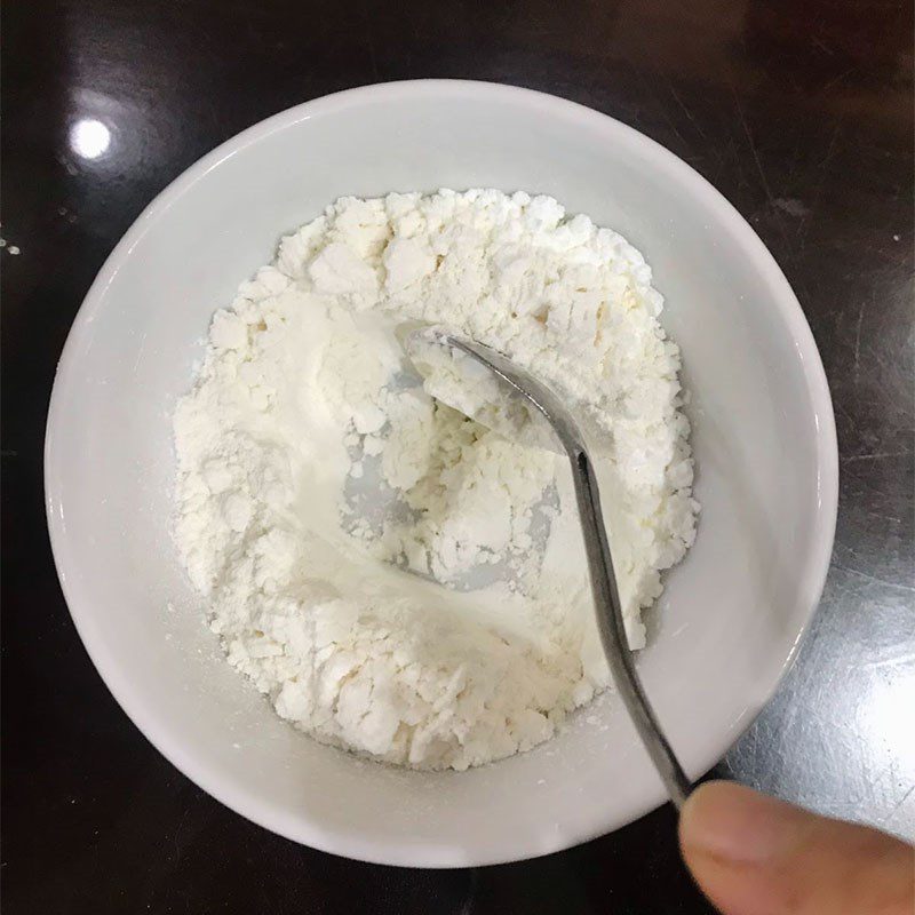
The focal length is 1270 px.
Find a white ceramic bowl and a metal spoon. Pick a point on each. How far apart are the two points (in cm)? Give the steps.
White ceramic bowl: at (732, 453), depth ≈ 24.2 cm
Metal spoon: at (590, 542), depth ≈ 23.7 cm
Gap in the image plane ≈ 3.2 cm
Depth gap = 24.2 − 23.7 = 0.5 cm
Distance = √(gap in the image plane² + depth gap²) = √(3.2² + 0.5²) = 3.2 cm
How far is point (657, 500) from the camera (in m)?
0.250
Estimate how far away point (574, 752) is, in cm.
23.6
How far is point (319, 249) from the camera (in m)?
0.258
